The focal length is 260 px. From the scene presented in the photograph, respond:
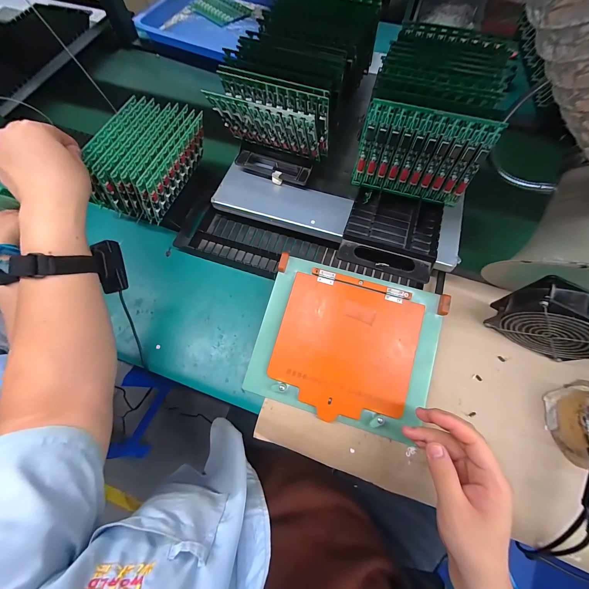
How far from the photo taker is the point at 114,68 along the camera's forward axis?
0.700 m

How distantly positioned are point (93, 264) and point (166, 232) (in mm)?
190

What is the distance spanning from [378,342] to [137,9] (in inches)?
41.67

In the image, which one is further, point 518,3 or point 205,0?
point 205,0

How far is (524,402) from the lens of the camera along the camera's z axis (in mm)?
382

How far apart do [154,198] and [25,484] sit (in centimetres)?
35.1

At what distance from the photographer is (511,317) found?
0.374 m

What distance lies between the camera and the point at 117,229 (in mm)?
487

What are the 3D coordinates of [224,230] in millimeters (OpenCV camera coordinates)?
(-133, -122, 499)

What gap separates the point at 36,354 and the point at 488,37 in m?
0.727

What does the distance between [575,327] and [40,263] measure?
2.050 ft

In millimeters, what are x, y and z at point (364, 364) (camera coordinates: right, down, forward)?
(101, 101, 381)

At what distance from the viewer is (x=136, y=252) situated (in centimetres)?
47.8

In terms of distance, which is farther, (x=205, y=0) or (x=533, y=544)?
(x=205, y=0)

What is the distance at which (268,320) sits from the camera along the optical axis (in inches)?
16.06

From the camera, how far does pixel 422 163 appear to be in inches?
14.96

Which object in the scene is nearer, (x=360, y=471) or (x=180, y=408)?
(x=360, y=471)

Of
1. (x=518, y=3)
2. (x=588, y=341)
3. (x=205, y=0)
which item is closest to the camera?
(x=588, y=341)

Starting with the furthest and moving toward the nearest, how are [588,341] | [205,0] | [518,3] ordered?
[205,0], [518,3], [588,341]

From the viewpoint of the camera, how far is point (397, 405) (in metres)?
0.361

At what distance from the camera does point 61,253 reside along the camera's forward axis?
0.300 m

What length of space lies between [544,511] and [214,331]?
19.98 inches

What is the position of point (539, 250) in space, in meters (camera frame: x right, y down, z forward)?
(0.346, -0.062, 0.373)
